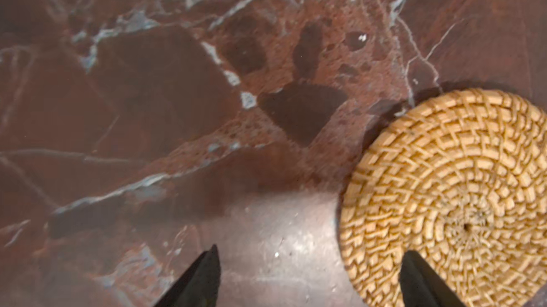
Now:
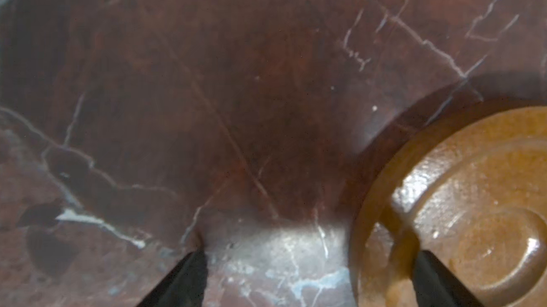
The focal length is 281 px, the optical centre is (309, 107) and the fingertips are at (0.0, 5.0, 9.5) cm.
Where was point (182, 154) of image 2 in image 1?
[495, 86]
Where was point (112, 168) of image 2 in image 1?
[447, 85]
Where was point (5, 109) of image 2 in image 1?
[401, 20]
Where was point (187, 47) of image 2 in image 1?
[530, 10]
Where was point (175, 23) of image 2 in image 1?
out of view
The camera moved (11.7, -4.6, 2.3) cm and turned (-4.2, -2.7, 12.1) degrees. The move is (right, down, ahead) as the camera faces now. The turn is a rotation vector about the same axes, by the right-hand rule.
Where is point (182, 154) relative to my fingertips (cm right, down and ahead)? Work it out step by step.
Match in image 1: (495, 86)
Lens distortion: small
Corrected for the turn = (495, 86) rotated by (4.2, 2.7, -12.1) degrees = (506, 22)
Parallax in x = 506 − 182 = 324 px
Pixels from centre = 506 − 309 = 197 px
Depth = (focal length × move right − pixels from centre × move ahead) ÷ parallax = (281 × 11.7 − 197 × 2.3) ÷ 324 = (3287.7 − 453.1) ÷ 324 = 2834.6 ÷ 324 = 8.7 cm
Right of the camera = (x − centre x) × depth ÷ focal length = (182 − 309) × 8.7 ÷ 281 = -3.9 cm
Down from the camera = (y − centre y) × depth ÷ focal length = (154 − 107) × 8.7 ÷ 281 = 1.5 cm
From the fingertips = (right, down, depth) − fingertips = (-3.9, 1.5, 8.7) − (0.0, 5.0, 9.5) = (-3.9, -3.5, -0.8) cm
Would closing now pinch that exact spot? no
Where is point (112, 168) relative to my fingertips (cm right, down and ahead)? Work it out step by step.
Match in image 1: (447, 85)
Lens distortion: small
Corrected for the turn = (447, 85) rotated by (4.2, 2.7, -12.1) degrees = (455, 32)
Parallax in x = 455 − 112 = 343 px
Pixels from centre = 455 − 309 = 146 px
Depth = (focal length × move right − pixels from centre × move ahead) ÷ parallax = (281 × 11.7 − 146 × 2.3) ÷ 343 = (3287.7 − 335.8) ÷ 343 = 2951.9 ÷ 343 = 8.6 cm
Right of the camera = (x − centre x) × depth ÷ focal length = (112 − 309) × 8.6 ÷ 281 = -6.0 cm
Down from the camera = (y − centre y) × depth ÷ focal length = (168 − 107) × 8.6 ÷ 281 = 1.9 cm
From the fingertips = (right, down, depth) − fingertips = (-6.0, 1.9, 8.6) − (0.0, 5.0, 9.5) = (-6.0, -3.1, -0.9) cm
Would closing now pinch that exact spot? no
